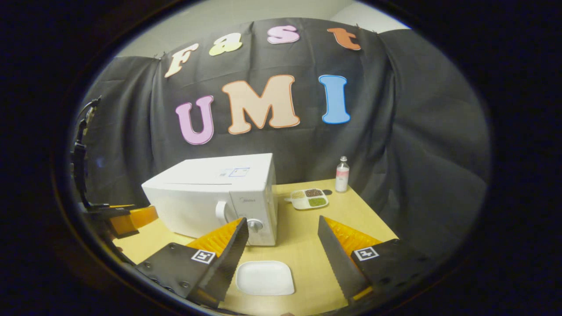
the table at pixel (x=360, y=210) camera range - 49.0 centimetres
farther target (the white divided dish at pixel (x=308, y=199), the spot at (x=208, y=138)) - the spot at (x=208, y=138)
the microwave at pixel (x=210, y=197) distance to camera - 30.1 centimetres
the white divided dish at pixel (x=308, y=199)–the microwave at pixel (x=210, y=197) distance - 45.2 centimetres
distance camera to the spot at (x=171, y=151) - 74.1 centimetres
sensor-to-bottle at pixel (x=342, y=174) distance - 63.0 centimetres
